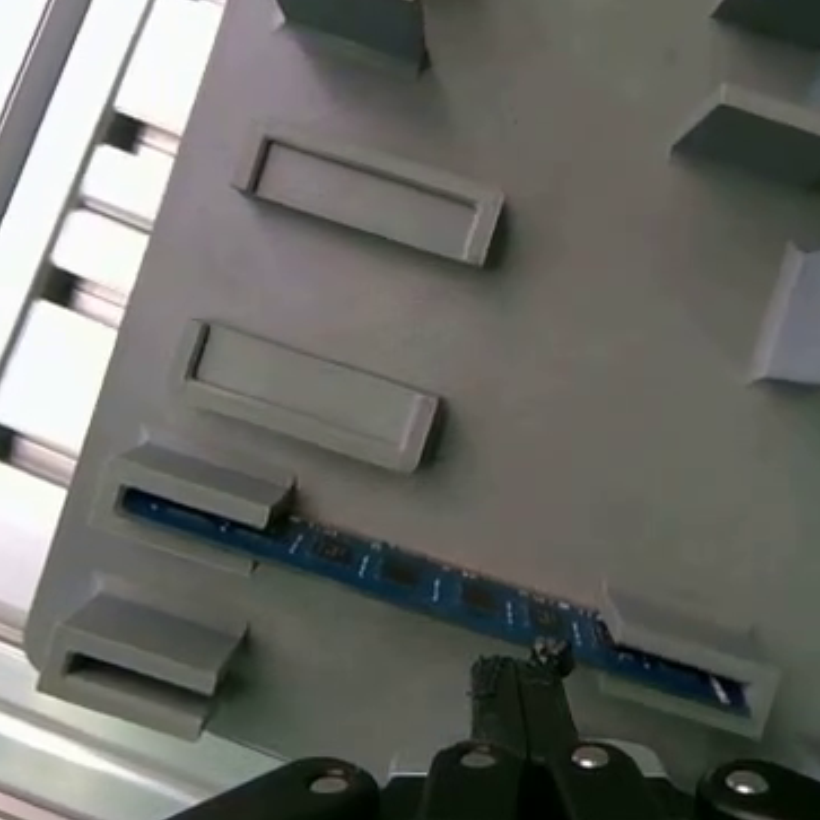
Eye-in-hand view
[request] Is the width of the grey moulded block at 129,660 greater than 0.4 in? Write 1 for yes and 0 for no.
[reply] 1
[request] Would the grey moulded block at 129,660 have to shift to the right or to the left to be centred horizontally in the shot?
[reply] right
